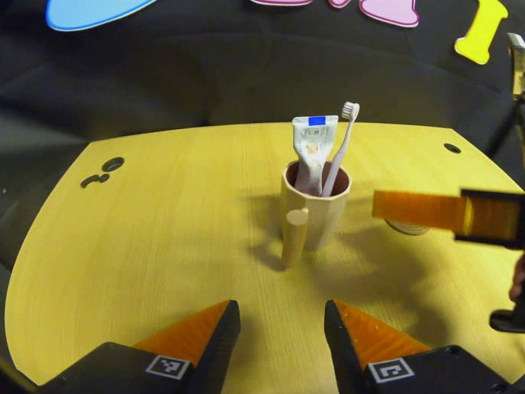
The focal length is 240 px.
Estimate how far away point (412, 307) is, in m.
0.248
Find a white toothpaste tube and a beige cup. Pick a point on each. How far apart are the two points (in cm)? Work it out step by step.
White toothpaste tube: at (313, 127), depth ~ 23.0 cm
Beige cup: at (326, 207), depth ~ 25.1 cm
Difference in the image plane ~ 9.2 cm
Depth difference = 25.1 - 23.0 = 2.1 cm
Total distance = sqrt(difference in the image plane**2 + depth difference**2) = sqrt(9.2**2 + 2.1**2) = 9.4 cm
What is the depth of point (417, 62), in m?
0.441
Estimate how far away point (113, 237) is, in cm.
29.2
